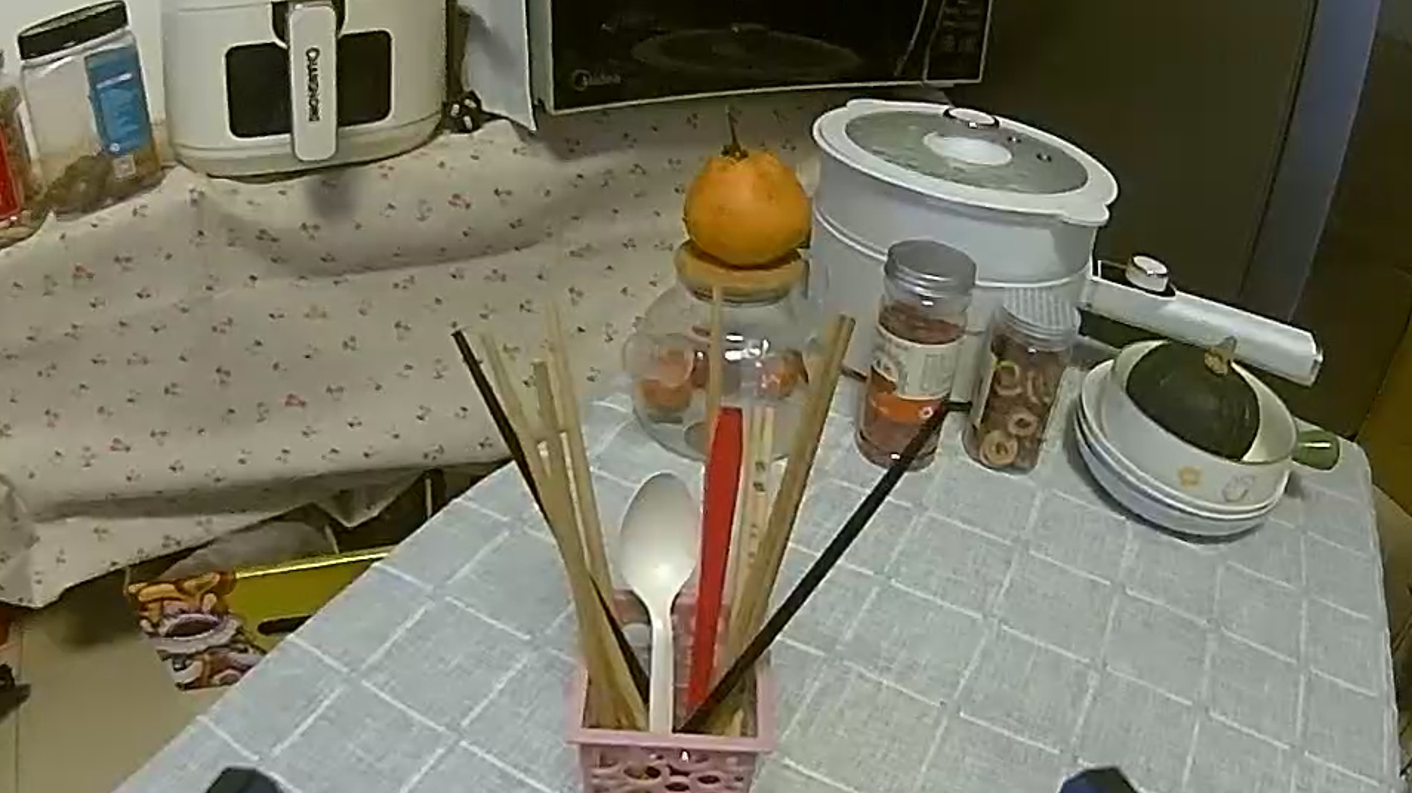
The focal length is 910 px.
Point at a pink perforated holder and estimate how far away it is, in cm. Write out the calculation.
Location: (653, 789)
Opposite edges: (577, 759), (761, 759)
Span in pixels = 761 - 577 = 184 px
Physical span: about 7.2 cm
Distance from the camera = focal length * physical span / span in pixels = 910 * 7.2 / 184 = 35.6 cm
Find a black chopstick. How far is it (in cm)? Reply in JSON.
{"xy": [637, 675], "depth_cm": 37.7}
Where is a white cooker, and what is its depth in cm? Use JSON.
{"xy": [1007, 194], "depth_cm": 54.9}
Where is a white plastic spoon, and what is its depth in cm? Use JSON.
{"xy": [662, 521], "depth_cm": 35.7}
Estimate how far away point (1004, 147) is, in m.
0.619
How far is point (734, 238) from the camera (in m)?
0.533
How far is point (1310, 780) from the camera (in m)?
0.412
